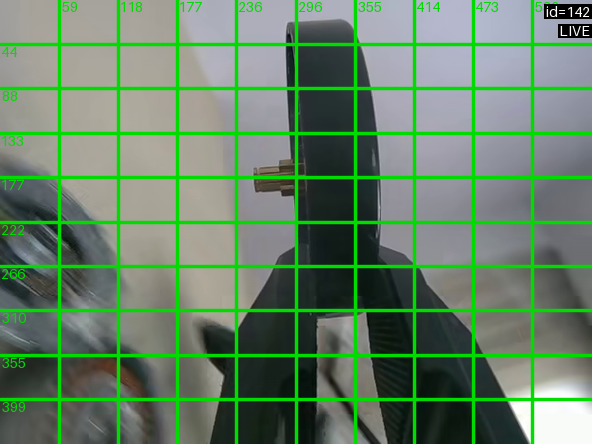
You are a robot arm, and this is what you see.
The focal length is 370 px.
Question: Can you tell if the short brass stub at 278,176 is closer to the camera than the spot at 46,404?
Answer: Yes.

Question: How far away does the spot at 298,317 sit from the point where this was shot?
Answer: About 68 millimetres.

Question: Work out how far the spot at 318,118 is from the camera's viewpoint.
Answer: About 80 millimetres.

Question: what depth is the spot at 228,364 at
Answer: About 62 millimetres.

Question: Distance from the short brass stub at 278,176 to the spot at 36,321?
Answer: About 116 millimetres.

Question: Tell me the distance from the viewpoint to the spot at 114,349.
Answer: About 182 millimetres.

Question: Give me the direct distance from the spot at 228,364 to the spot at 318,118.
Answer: About 53 millimetres.

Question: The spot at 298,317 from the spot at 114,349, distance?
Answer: About 153 millimetres.

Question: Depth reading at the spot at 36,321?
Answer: About 143 millimetres.

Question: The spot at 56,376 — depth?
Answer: About 143 millimetres.

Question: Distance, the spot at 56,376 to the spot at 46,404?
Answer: About 10 millimetres.

